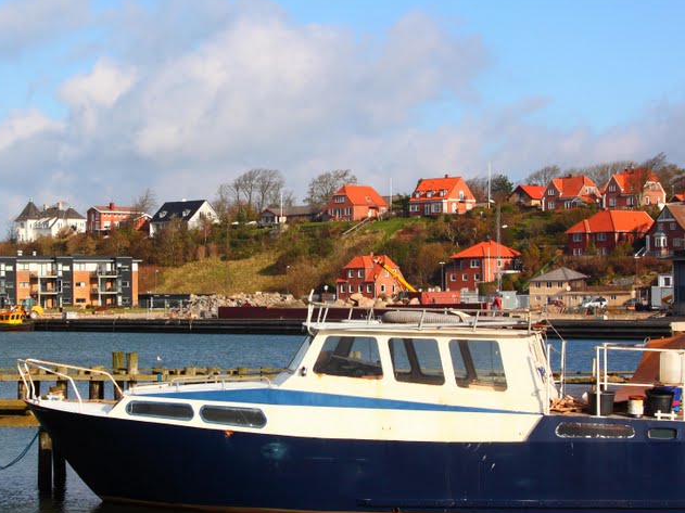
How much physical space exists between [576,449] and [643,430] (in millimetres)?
1140

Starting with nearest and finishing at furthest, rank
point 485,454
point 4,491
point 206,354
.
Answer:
1. point 485,454
2. point 4,491
3. point 206,354

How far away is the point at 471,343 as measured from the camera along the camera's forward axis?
64.0 feet

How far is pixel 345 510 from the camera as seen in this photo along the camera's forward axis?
19.3 metres

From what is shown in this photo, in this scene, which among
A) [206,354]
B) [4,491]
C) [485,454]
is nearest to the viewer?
[485,454]

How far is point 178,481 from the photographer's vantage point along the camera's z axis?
19.8m

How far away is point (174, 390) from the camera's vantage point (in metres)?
20.2

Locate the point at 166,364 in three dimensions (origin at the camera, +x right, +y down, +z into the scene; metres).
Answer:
(-9.16, 5.66, 58.38)

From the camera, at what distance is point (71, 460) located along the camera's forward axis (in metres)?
20.8

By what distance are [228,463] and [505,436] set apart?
4737 mm

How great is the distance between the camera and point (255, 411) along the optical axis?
1911cm

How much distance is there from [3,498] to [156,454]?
4885 millimetres

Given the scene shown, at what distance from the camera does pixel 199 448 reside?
63.8 feet

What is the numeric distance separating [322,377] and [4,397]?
24.1 m

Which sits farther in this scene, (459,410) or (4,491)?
(4,491)

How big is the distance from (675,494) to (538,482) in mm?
2282

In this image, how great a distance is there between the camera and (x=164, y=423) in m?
19.4

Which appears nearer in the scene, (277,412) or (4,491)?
(277,412)

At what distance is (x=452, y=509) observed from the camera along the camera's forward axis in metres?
19.1

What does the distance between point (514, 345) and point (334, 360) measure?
3.07 meters

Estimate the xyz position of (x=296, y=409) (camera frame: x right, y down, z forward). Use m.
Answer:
(-0.77, 2.58, 19.01)

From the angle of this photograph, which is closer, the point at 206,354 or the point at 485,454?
the point at 485,454

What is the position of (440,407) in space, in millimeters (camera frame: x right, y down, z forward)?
(1633, 2531, 19018)
